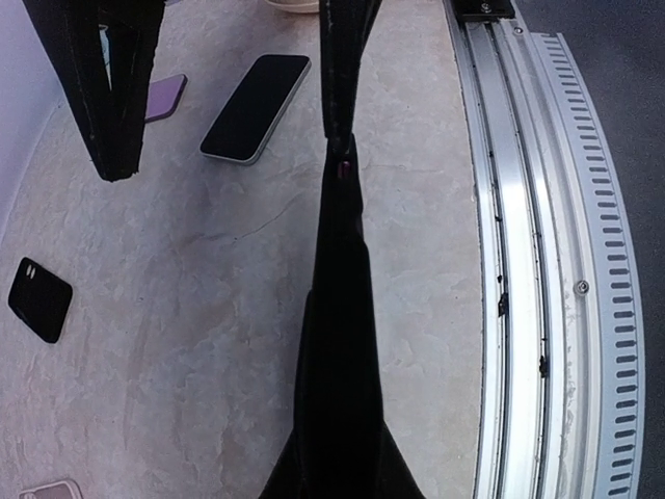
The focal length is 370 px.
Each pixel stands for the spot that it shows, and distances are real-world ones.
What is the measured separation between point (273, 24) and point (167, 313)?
0.376 m

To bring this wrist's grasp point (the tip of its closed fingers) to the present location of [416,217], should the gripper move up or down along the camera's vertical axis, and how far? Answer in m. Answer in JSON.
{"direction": "up", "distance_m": 0.075}

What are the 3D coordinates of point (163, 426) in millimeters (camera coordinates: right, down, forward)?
(-146, 152, 267)

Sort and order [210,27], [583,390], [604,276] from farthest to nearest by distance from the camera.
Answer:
[210,27], [604,276], [583,390]

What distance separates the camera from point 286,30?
1.320 ft

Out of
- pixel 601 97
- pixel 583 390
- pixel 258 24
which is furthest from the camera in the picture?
pixel 258 24

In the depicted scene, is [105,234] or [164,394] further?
[105,234]

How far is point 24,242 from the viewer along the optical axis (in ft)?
1.369

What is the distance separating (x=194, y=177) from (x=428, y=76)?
253 millimetres

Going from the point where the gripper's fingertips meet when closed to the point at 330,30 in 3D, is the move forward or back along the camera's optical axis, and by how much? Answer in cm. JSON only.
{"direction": "back", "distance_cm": 1.8}

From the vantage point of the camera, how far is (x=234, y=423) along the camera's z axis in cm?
25.5

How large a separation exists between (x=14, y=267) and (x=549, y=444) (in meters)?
0.672

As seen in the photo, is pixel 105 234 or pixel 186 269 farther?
pixel 105 234

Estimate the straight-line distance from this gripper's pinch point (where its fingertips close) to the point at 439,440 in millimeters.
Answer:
160

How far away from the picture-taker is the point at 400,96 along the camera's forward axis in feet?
1.049

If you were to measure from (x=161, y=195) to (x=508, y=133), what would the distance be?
342 mm

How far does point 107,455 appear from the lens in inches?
10.63

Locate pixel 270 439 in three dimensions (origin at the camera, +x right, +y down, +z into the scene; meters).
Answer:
(-0.047, 0.140, 0.244)

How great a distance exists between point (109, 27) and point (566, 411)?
0.320 meters

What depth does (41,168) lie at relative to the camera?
471 mm

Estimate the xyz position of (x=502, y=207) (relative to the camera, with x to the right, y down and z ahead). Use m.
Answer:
(0.129, -0.033, 0.260)

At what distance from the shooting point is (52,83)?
549mm

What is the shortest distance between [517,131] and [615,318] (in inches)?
6.79

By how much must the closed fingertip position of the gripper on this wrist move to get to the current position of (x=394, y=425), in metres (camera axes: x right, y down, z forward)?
(0.040, 0.068, 0.134)

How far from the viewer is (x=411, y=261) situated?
0.265 metres

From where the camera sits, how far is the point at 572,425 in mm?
193

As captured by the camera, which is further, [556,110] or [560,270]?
[556,110]
